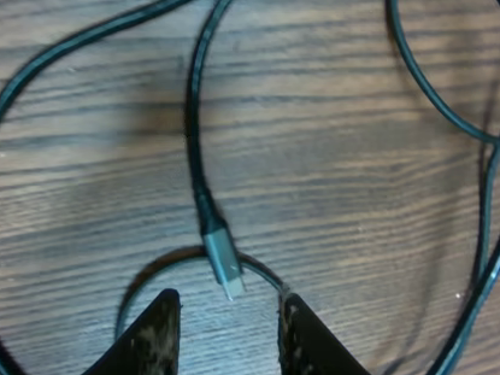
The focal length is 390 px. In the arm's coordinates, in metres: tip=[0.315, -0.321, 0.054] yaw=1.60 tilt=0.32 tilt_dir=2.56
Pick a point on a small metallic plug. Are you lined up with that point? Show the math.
Small metallic plug: at (217, 239)
Going straight down, the gripper lands at: (204, 235)
Error right in the picture: about 0.005 m
Error up in the picture: about -0.002 m
Picture right, in the arm's axes = (cos(yaw), sin(yaw)) = (cos(1.60), sin(1.60)) = (-0.029, 1.000)
Picture up, in the arm's axes = (-sin(yaw), cos(yaw)) = (-1.000, -0.029)
Move = error right * picture right + error up * picture up = 0.005 * (-0.029, 1.000) + (-0.002) * (-1.000, -0.029) = (0.002, 0.005) m
Goal = tip + move = (0.315, -0.321) + (0.002, 0.005) = (0.317, -0.316) m
Length of the move = sqrt(0.002^2 + 0.005^2) = 0.005 m
Lined up (within 0.02 m)? 0.005 < 0.02, so yes
